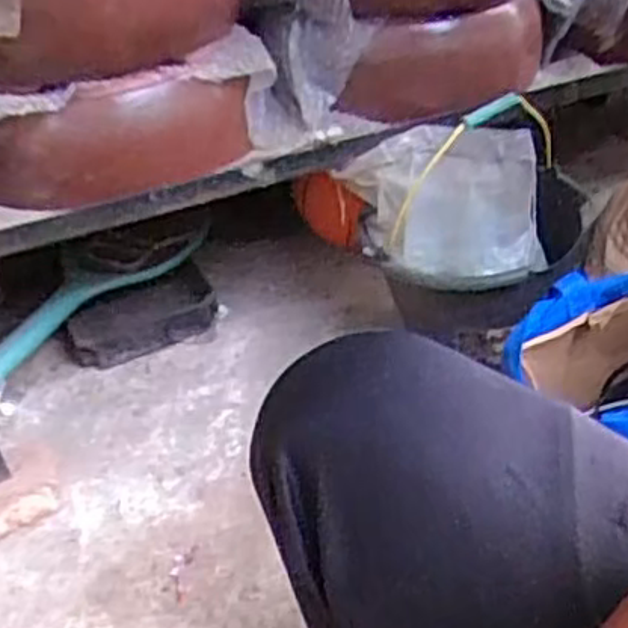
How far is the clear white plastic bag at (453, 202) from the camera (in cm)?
102.1
